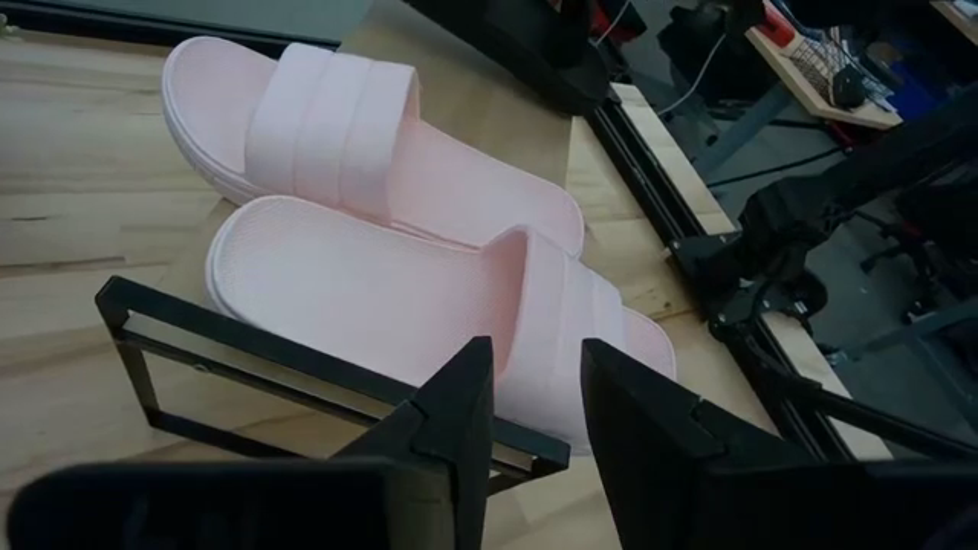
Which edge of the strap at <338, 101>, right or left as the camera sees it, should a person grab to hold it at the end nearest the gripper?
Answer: right
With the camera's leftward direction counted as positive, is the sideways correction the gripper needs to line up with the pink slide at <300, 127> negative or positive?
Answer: positive
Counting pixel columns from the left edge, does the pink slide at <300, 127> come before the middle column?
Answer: yes
